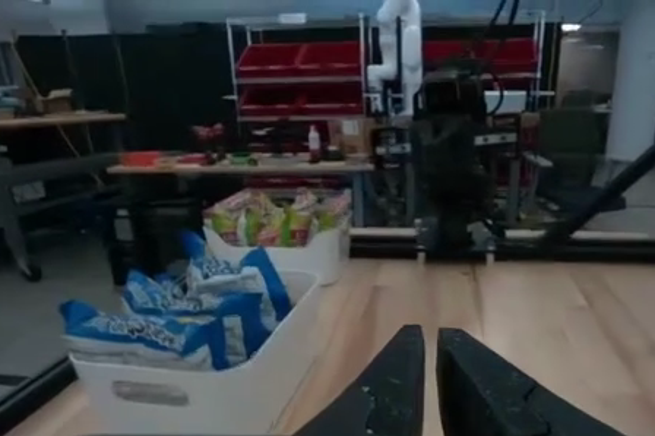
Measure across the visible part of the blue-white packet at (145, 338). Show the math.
Real size ~ 10.7 cm
Endpoints: (65, 328), (224, 349)
Apparent size = sqrt((224 - 65)**2 + (349 - 328)**2) = 160 px
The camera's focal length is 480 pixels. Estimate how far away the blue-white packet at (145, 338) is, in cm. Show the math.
Depth = focal length * real size / apparent size = 480 * 10.7 / 160 = 32.1 cm
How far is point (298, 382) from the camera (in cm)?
41.4
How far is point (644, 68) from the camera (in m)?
3.584
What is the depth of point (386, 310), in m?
0.550
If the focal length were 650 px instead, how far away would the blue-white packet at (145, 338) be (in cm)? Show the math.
Depth = focal length * real size / apparent size = 650 * 10.7 / 160 = 43.5 cm
